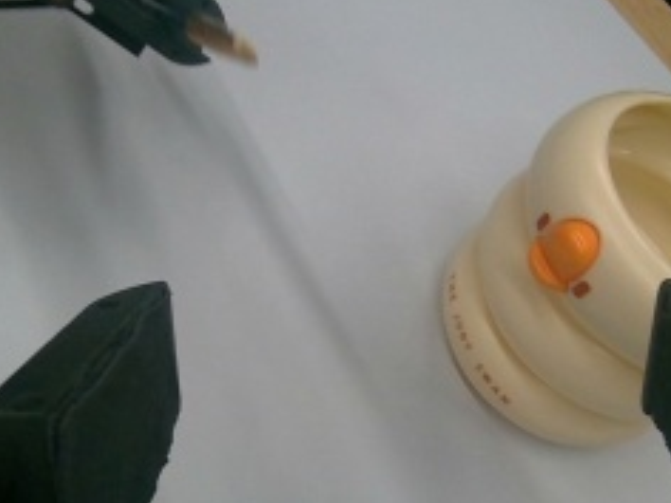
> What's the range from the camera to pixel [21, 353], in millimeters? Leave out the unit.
201
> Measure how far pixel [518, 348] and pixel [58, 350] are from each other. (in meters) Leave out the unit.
0.159
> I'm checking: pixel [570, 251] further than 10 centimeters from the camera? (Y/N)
Y
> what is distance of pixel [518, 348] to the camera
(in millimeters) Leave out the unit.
201
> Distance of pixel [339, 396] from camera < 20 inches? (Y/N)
Y
